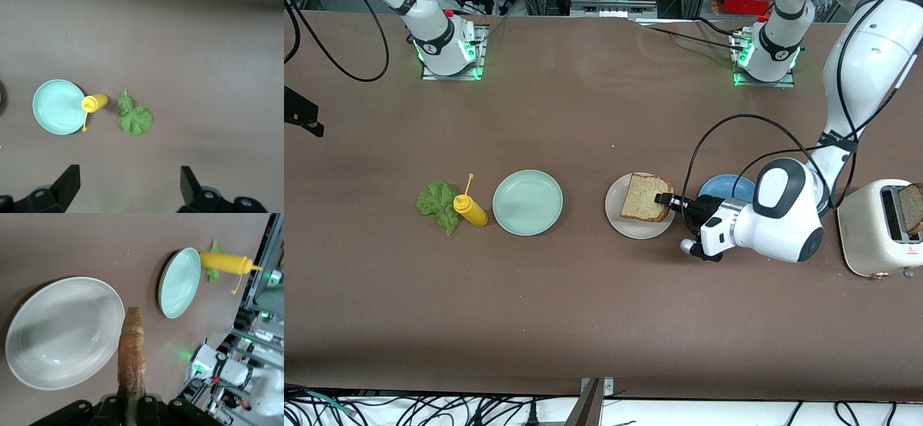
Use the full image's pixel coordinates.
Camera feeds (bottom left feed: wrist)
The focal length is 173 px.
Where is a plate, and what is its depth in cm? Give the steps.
Location: (49, 346)
Edges: (16, 377), (114, 289)
Span in the image = sqrt((114 - 16)**2 + (377 - 289)**2) = 132 px
True span ~ 19.6 cm
Distance from the camera = focal length * true span / span in the image = 173 * 19.6 / 132 = 25.7 cm
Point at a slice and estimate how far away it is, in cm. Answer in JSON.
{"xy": [131, 355], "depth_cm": 11.6}
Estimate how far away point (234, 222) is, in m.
0.66
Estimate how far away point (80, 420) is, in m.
0.10
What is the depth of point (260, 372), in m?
0.80
